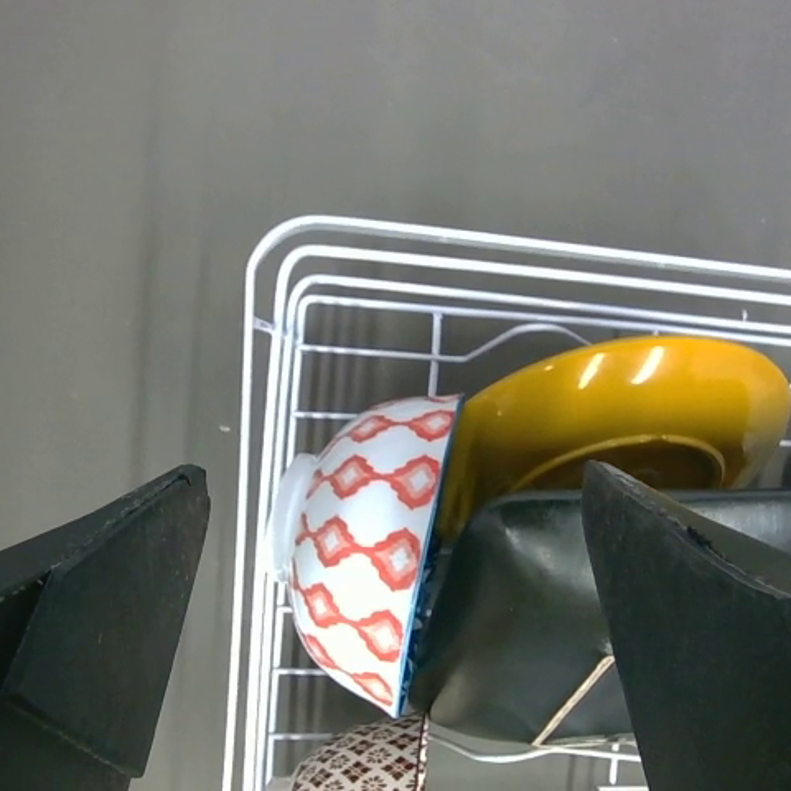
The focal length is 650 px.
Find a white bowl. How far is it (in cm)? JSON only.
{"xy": [355, 510], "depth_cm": 19.3}
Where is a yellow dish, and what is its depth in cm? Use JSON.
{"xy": [688, 412], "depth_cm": 21.7}
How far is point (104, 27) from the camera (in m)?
0.28
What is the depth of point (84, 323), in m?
0.29
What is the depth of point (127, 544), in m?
0.11
